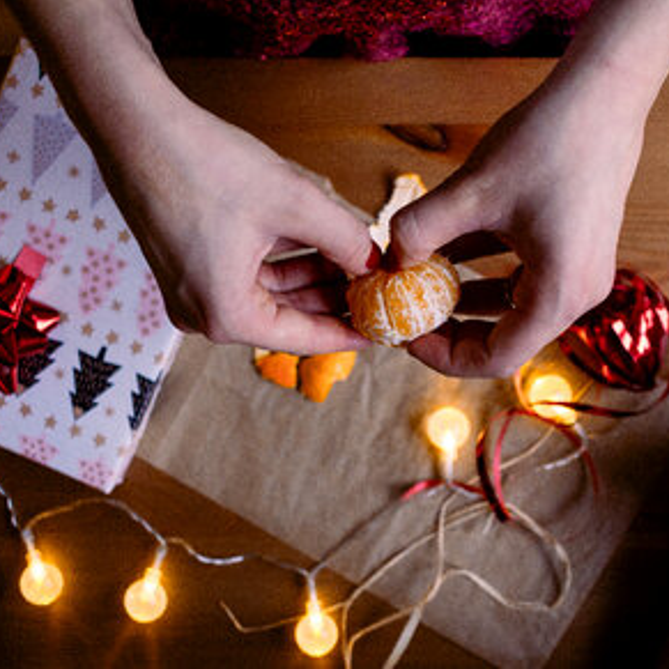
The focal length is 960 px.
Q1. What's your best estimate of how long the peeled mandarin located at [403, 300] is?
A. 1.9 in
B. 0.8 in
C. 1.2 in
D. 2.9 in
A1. A.

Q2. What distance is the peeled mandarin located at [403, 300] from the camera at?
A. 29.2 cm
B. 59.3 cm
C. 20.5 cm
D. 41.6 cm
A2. D.

